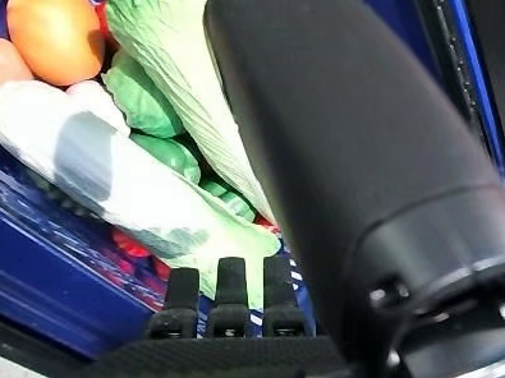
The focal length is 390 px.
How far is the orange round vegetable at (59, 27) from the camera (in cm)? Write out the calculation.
True size ≈ 6.8 cm
Edges: (14, 43), (96, 15)
Size in the image = √((96 − 14)² + (43 − 15)²) = 87 px
Depth = focal length × true size ÷ size in the image = 390 × 6.8 ÷ 87 = 30.5 cm
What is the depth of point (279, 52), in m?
0.072
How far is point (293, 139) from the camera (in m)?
0.065
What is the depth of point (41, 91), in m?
0.286
